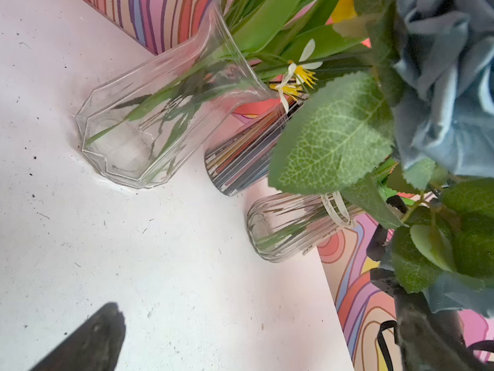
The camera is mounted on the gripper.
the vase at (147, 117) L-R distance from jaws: left: 0.098 metres
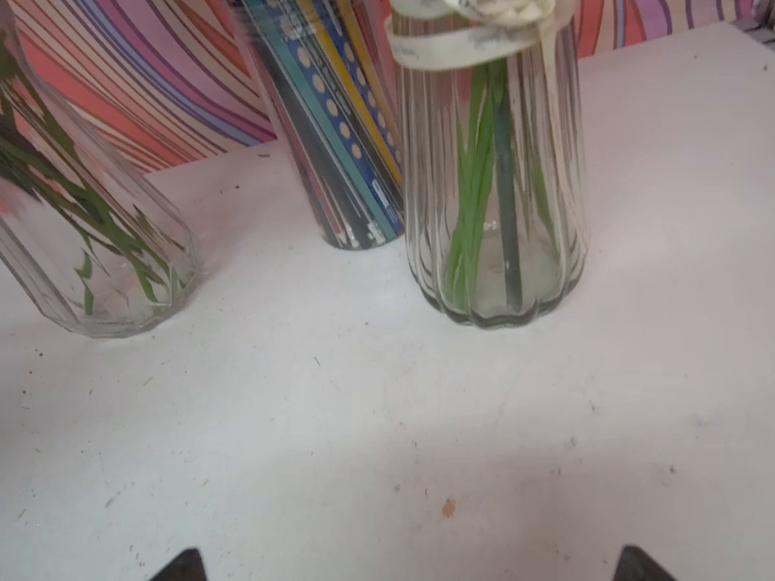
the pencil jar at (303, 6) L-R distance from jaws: left: 0.056 metres
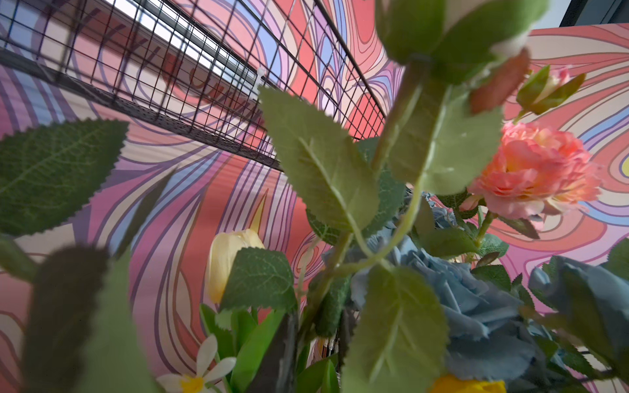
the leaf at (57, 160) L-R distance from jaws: left: 0.076 metres
